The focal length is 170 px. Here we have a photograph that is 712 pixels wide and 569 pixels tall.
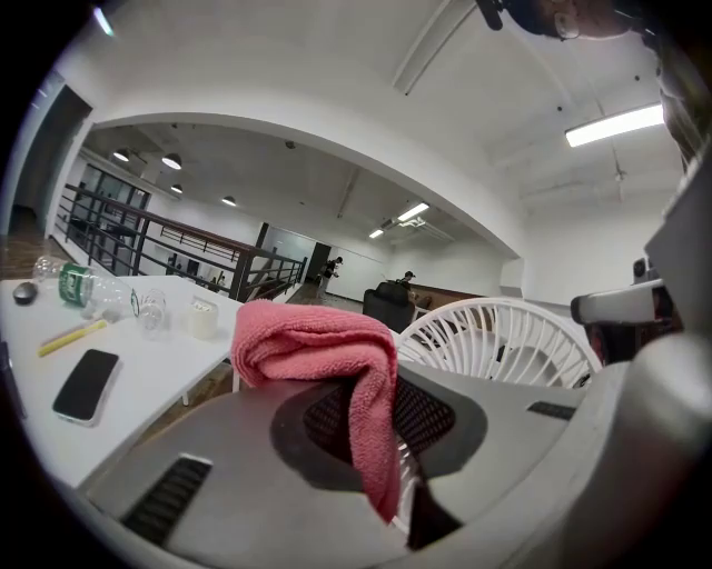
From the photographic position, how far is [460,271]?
3.679 metres

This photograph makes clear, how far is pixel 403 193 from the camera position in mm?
3819

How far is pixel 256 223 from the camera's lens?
4640mm

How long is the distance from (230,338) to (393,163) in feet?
5.755

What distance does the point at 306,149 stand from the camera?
2.951 meters

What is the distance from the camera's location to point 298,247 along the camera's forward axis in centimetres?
533.4

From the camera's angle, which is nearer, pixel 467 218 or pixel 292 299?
pixel 467 218

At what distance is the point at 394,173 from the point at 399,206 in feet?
10.234

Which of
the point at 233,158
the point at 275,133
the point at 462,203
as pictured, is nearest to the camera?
the point at 275,133

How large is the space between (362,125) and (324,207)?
421.9cm

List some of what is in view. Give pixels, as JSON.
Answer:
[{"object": "cloth", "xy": [324, 347]}]

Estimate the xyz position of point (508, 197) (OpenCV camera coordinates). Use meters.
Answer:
(2.168, -1.254, 2.040)

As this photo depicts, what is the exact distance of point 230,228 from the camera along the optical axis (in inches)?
171.54

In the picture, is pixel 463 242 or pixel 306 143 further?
pixel 463 242

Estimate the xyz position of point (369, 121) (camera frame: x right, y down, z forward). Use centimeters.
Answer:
(-1.4, -158.6, 134.1)

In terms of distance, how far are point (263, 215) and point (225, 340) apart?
224.69 inches

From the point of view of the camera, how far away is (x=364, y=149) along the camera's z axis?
1.337m

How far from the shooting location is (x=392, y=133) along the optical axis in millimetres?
1419
